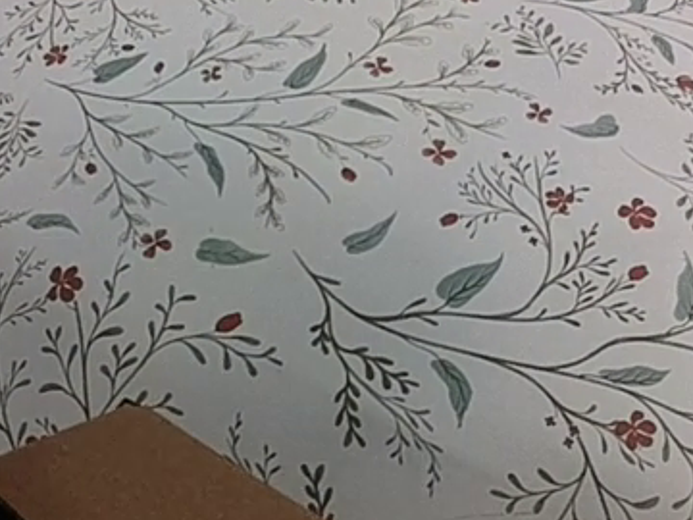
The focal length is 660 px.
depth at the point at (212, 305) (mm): 265
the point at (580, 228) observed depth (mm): 268
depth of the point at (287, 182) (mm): 292
